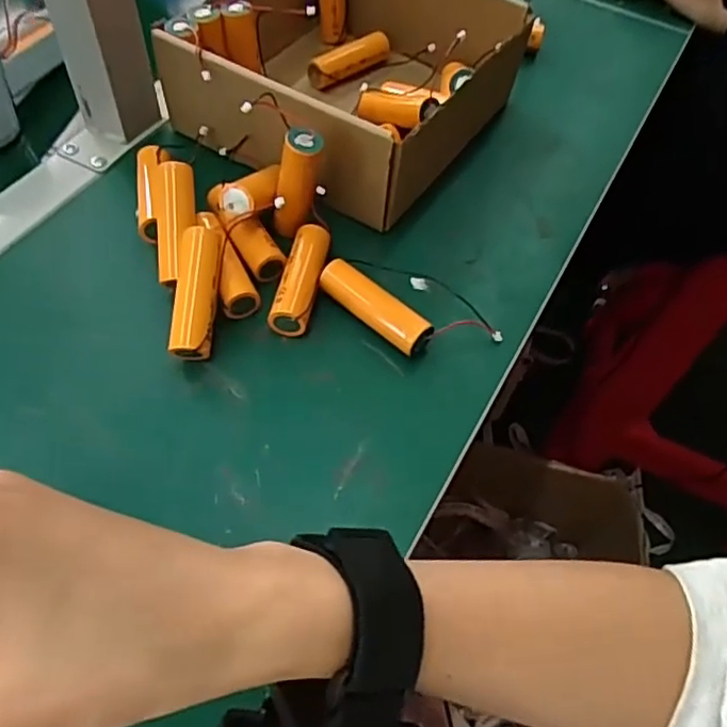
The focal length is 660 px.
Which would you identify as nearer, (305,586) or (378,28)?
(305,586)

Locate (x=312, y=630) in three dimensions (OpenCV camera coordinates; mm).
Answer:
(-14, 73, 180)

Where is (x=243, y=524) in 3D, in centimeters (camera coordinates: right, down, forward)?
(-5.7, 7.7, 31.7)

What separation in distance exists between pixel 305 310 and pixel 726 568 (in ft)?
0.77

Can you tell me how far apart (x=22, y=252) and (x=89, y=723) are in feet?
1.07

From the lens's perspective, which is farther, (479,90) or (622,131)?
(622,131)

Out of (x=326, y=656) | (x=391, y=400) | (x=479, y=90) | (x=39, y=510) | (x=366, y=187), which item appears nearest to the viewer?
(x=39, y=510)

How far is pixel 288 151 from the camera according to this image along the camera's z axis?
375mm

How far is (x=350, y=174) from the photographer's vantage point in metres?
0.41

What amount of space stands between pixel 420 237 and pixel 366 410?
140mm

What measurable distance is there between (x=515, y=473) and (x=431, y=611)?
767 millimetres

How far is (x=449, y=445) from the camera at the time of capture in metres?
0.35

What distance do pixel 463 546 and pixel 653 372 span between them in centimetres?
35.6

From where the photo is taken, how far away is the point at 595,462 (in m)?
1.01

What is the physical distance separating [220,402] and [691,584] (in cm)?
23.4

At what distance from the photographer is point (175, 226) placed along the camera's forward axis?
0.38 meters

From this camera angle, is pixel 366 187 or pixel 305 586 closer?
pixel 305 586

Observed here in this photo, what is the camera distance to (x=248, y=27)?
452 millimetres

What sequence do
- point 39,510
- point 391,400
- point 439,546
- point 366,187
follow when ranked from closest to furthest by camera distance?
point 39,510 < point 391,400 < point 366,187 < point 439,546

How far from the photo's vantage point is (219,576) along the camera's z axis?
173 millimetres

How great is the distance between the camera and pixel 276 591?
18.0 cm

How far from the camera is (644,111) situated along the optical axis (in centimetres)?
54.0

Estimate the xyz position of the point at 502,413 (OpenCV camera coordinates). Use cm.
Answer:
(25.4, 9.0, 121.0)
